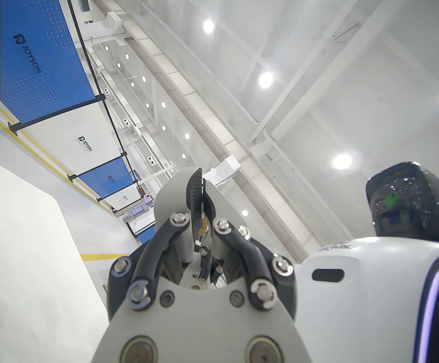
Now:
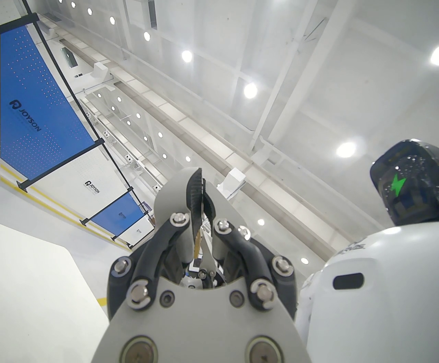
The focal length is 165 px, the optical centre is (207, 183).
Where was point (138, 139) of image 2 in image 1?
[139, 103]
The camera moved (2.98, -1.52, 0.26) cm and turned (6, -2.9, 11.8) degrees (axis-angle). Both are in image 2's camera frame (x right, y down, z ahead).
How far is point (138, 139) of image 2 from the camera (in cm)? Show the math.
Same point in image 1: (139, 103)
Lens distortion: small
Without the rotation = (139, 103) rotated by (-6, 2.9, -11.8) degrees = (139, 138)
Disparity in x = 139 - 138 = 1 px, too small to triangulate
Depth by eye: about 795.6 cm
